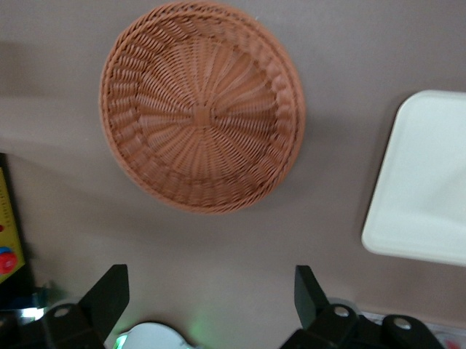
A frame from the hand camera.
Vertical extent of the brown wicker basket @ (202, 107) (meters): 0.06
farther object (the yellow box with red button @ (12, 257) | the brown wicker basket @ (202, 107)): yellow box with red button
